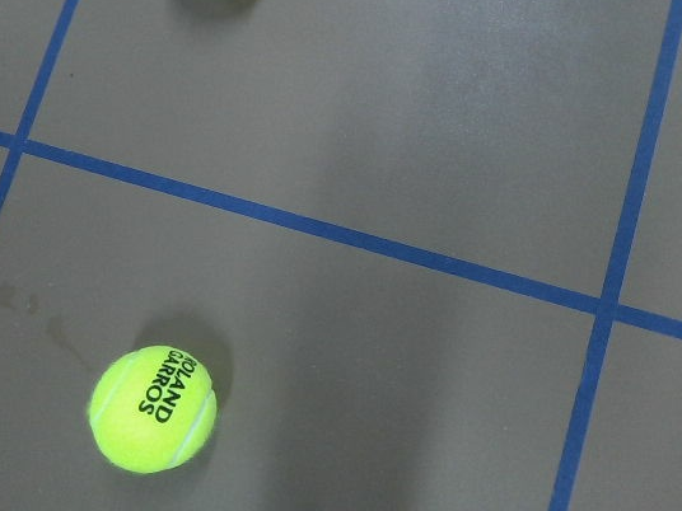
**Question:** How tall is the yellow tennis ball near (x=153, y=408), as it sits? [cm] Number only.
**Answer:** 6.7

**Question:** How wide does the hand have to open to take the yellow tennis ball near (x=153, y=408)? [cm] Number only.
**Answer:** 6.6

